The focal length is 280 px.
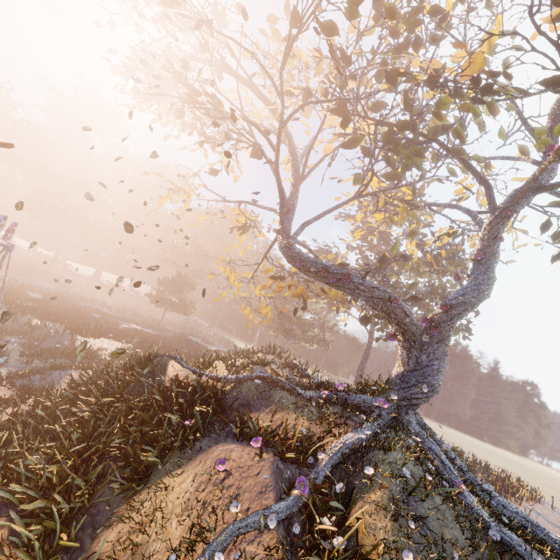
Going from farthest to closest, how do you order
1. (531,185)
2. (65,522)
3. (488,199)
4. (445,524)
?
(488,199) → (531,185) → (445,524) → (65,522)

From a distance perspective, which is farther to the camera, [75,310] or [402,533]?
[75,310]

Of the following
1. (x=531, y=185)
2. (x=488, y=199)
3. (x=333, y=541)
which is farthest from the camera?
(x=488, y=199)

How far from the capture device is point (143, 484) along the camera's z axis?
24.0 ft

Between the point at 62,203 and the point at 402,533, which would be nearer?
the point at 402,533

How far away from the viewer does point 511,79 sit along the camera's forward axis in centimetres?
776

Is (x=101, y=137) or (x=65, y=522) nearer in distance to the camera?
(x=65, y=522)

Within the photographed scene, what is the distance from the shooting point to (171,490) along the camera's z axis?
22.8 feet

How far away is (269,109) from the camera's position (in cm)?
1744

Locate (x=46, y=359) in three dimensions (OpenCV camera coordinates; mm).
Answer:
(-14561, 4945, 17484)

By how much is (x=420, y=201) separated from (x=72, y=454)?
39.8m

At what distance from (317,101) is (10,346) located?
2313 cm

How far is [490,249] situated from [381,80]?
1059 cm

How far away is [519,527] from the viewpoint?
28.1 ft

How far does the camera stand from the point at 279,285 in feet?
78.9

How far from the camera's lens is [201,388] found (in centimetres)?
1040

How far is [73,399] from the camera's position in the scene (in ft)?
37.1

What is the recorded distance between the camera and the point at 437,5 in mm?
12344

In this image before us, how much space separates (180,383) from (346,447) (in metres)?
6.05

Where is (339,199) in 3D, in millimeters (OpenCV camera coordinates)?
(4641, -6359, 22000)

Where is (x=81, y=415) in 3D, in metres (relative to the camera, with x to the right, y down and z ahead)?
(-6.44, 4.39, 9.09)

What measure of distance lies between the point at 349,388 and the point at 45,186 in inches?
2876

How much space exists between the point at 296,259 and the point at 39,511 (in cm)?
1152
